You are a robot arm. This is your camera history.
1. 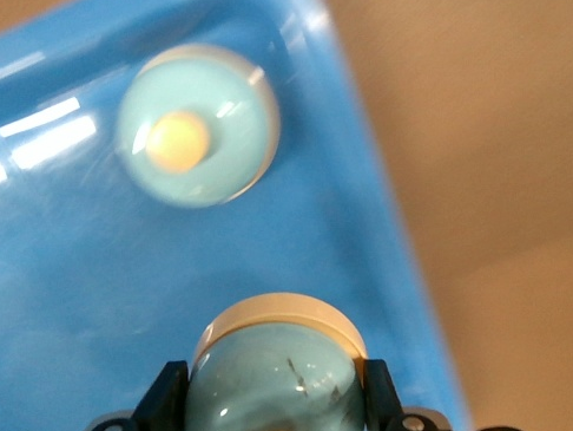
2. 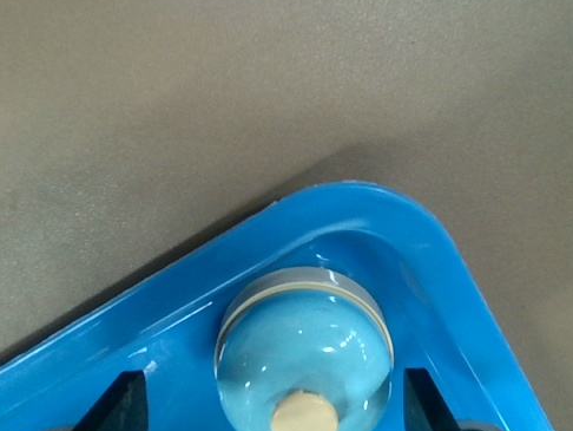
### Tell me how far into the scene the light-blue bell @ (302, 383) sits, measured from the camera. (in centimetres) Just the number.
13.6

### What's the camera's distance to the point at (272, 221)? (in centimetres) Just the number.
13.0

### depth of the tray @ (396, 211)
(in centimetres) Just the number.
12.9

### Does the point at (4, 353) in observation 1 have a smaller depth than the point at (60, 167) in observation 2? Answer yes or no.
No.

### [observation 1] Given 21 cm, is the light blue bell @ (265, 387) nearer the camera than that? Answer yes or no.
Yes.

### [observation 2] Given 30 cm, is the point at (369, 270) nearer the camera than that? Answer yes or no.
Yes.

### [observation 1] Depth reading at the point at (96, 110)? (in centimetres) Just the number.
20.0

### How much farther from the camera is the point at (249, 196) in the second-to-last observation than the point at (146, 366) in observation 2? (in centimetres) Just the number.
3.2

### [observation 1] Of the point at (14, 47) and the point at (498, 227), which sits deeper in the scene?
point at (498, 227)

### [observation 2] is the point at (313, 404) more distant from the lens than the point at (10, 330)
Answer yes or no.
No.

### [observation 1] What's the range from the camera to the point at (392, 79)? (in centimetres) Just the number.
19.3

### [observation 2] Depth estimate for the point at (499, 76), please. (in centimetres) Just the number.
14.9

